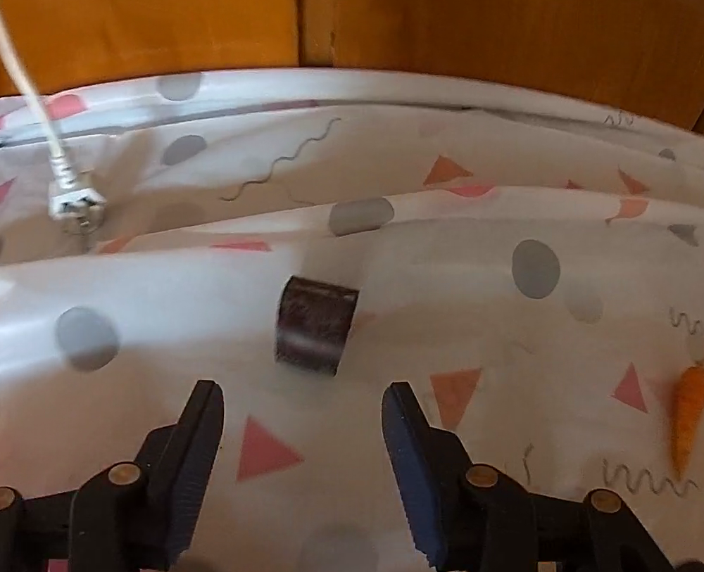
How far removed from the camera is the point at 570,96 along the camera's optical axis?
0.297m

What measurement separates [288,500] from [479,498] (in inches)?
3.99

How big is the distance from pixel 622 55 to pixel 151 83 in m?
0.362

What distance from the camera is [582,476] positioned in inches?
6.54

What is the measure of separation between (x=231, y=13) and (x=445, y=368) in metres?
0.247

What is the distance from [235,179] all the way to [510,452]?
20.0 centimetres

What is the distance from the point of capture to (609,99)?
29.9cm

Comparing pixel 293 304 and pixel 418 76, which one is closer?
pixel 293 304

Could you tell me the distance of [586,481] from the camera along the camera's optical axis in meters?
0.165

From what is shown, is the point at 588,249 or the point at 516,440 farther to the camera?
the point at 588,249

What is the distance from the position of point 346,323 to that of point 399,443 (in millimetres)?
70

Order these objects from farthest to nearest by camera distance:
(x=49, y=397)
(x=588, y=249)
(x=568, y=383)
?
(x=588, y=249) > (x=568, y=383) > (x=49, y=397)

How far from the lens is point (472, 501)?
7.0 centimetres

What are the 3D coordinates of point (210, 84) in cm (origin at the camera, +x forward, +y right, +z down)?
(25.2, -9.1, -13.4)

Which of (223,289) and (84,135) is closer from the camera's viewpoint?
(223,289)

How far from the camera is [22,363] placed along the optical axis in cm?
15.3

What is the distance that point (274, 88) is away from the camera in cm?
26.0

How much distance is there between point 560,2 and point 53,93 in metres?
0.381

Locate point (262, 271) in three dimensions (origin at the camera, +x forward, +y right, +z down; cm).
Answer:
(18.3, -3.8, -0.6)

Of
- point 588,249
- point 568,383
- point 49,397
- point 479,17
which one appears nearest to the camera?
point 49,397

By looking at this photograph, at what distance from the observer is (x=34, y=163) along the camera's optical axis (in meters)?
0.234

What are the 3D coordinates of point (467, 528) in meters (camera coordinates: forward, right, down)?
(0.065, 0.021, 0.042)

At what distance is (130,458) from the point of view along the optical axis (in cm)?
14.6
